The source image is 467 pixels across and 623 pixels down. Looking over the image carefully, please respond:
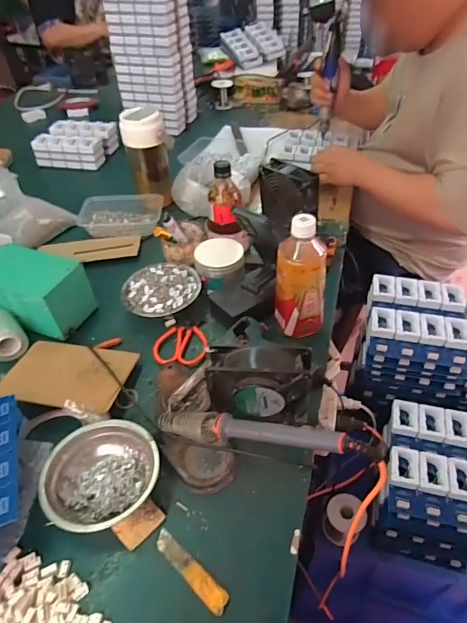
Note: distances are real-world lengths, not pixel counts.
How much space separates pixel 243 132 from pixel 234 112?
0.21m

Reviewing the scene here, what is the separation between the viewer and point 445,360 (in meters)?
0.67

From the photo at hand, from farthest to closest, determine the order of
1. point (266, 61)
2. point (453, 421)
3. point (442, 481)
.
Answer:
point (266, 61) → point (453, 421) → point (442, 481)

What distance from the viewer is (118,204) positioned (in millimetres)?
957

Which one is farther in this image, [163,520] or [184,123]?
[184,123]

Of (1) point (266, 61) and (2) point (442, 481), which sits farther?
(1) point (266, 61)

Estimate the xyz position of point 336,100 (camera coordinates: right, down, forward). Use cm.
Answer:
(26.0, -52.2, 108.1)

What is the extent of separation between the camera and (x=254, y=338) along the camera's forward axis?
610 mm

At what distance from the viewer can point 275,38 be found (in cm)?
156.6

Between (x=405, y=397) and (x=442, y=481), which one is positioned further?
(x=405, y=397)

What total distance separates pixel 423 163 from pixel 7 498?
95.8 cm

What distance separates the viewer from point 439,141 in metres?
0.82

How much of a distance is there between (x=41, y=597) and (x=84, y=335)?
0.38 m

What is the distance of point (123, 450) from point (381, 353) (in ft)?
1.45

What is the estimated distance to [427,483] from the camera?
56.6 cm

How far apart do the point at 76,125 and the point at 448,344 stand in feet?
3.72

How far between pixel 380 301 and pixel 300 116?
3.188 ft

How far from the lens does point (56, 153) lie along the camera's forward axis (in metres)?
1.16

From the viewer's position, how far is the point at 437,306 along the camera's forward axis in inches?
29.68

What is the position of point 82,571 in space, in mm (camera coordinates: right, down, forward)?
(-158, 273, 417)

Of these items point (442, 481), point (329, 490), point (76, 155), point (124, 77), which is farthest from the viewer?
point (124, 77)

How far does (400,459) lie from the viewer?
0.62 meters

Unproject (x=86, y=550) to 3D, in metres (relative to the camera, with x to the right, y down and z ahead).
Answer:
(-0.158, 0.259, 0.433)
